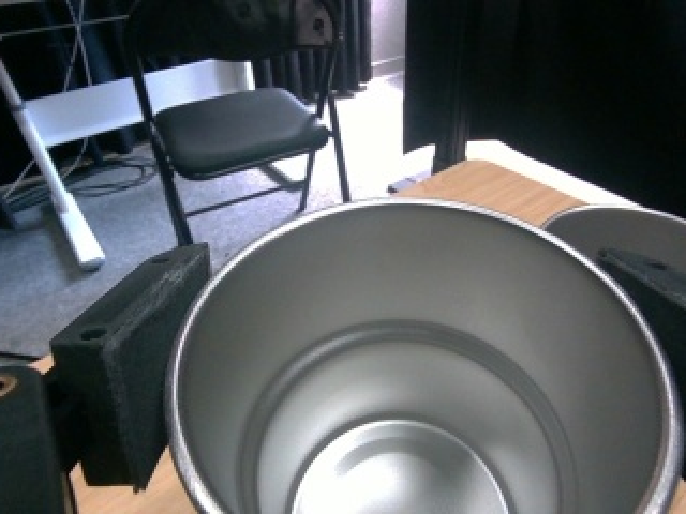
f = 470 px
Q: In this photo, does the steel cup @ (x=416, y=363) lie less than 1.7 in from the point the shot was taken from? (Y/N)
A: N
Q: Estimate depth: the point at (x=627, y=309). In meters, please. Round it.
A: 0.08 m from the camera.
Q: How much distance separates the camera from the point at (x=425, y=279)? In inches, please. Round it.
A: I'd say 4 in.
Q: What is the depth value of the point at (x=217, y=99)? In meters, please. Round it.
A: That's 1.23 m.
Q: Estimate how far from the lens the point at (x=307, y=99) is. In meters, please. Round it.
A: Around 2.19 m.
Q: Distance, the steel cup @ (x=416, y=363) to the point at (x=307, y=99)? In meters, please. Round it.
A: Around 2.23 m.
